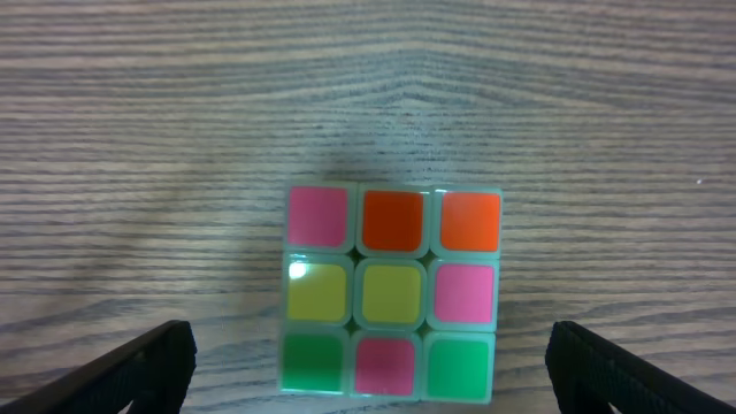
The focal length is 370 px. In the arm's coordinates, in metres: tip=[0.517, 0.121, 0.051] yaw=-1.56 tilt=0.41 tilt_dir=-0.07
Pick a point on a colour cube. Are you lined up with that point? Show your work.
Colour cube: pixel (392, 276)
Where the gripper would land: (364, 342)
Gap right in the picture ≈ 0.006 m
Gap up in the picture ≈ 0.017 m
Picture right, in the arm's axes = (cos(yaw), sin(yaw)) = (cos(-1.56), sin(-1.56)) = (0.011, -1.000)
Picture up, in the arm's axes = (-sin(yaw), cos(yaw)) = (1.000, 0.011)
Move = gap right * picture right + gap up * picture up = 0.006 * (0.011, -1.000) + 0.017 * (1.000, 0.011) = (0.017, -0.006) m
New position = tip + move = (0.517, 0.121) + (0.017, -0.006) = (0.534, 0.115) m
Length of the move = sqrt(0.017^2 + (-0.006)^2) = 0.018 m
Lined up (within 0.02 m)? 0.018 < 0.02, so yes
